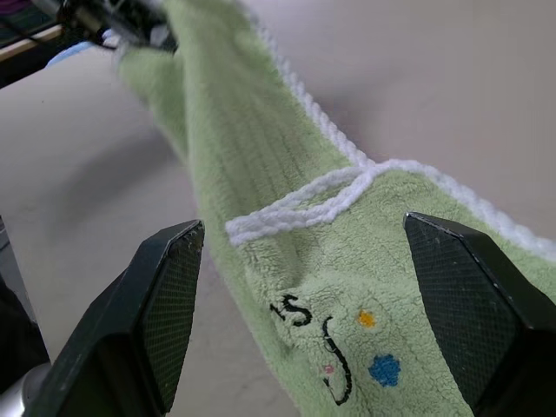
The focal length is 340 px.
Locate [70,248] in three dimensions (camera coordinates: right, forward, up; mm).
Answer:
(-150, 253, -31)

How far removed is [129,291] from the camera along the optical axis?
64mm

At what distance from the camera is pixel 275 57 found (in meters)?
0.263

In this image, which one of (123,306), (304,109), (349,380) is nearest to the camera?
(123,306)

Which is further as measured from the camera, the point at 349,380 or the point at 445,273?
the point at 349,380

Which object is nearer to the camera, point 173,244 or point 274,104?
point 173,244

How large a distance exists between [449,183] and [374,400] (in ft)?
0.420

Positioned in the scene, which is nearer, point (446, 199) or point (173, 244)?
point (173, 244)

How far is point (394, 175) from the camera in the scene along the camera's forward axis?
0.649 ft

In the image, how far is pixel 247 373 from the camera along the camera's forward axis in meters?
0.157

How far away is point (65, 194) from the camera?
303 mm

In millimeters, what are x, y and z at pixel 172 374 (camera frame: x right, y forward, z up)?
(-21, 72, -35)

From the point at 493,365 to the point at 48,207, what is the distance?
334 mm

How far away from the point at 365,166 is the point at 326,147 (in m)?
0.031

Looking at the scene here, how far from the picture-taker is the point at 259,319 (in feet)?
0.524

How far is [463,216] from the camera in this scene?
0.586ft

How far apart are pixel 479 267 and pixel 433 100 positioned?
233 millimetres

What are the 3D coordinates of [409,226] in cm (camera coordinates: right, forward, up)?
(4.1, 10.3, -0.6)

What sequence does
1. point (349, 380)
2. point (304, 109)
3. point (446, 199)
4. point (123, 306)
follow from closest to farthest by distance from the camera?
1. point (123, 306)
2. point (349, 380)
3. point (446, 199)
4. point (304, 109)

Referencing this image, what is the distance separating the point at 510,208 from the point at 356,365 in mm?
121

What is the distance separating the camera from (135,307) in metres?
0.060

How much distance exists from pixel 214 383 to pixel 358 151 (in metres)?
0.160

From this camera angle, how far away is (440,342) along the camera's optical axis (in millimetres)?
82
